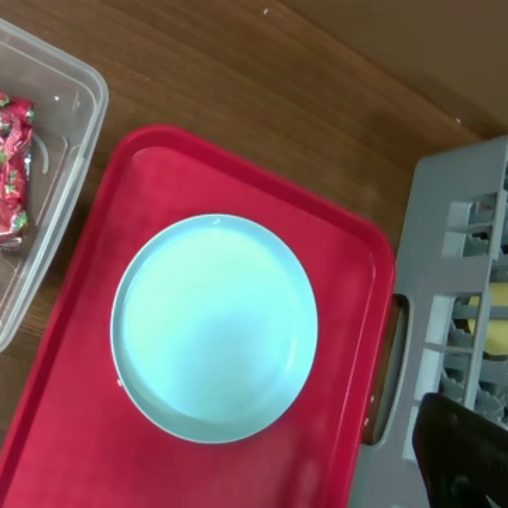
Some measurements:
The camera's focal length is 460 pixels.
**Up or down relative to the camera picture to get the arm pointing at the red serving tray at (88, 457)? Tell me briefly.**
Shift down.

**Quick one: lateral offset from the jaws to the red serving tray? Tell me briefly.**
0.081 m left, roughly.

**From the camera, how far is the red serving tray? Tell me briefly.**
I'd estimate 0.344 m.

